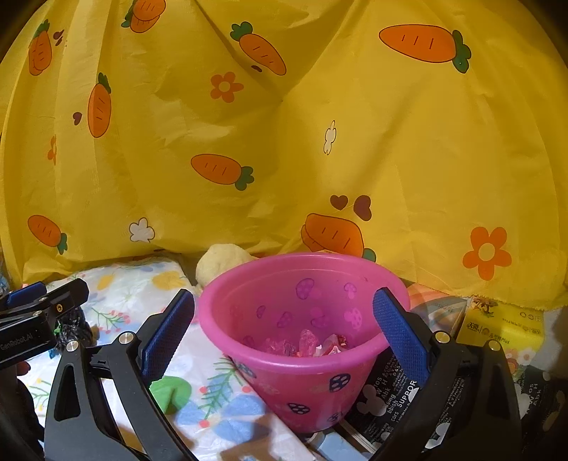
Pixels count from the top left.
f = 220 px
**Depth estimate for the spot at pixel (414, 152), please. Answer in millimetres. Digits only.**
283

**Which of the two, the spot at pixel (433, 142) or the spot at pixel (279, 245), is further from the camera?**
spot at pixel (279, 245)

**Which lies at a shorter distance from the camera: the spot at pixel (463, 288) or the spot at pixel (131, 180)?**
spot at pixel (463, 288)

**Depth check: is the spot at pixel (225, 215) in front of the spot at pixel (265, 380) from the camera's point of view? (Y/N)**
N.

